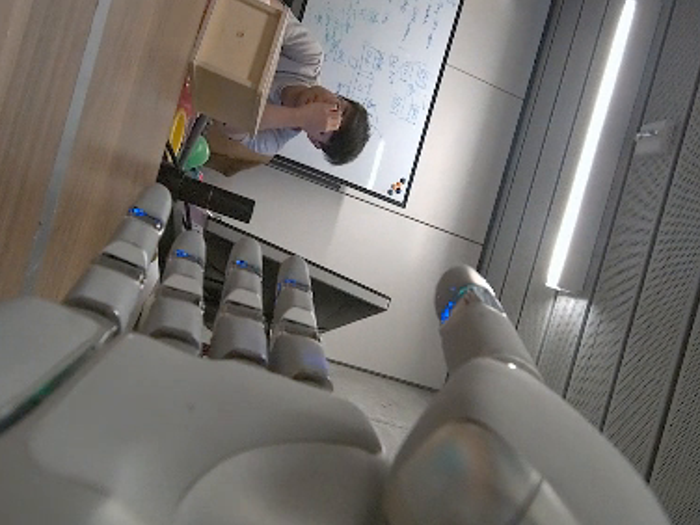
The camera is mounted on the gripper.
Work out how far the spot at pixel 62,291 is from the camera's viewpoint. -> 328 millimetres
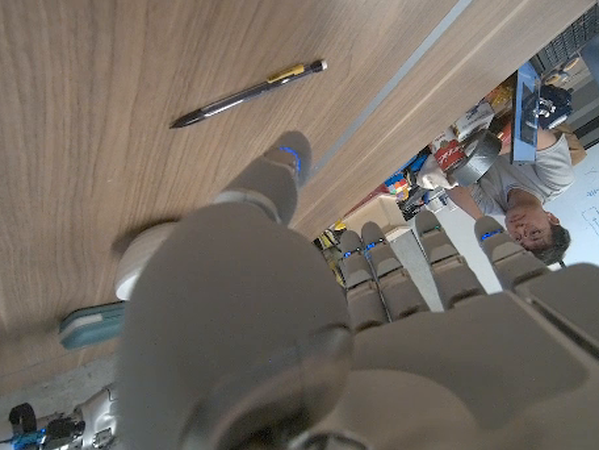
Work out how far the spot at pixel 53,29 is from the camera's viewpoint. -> 184 millimetres
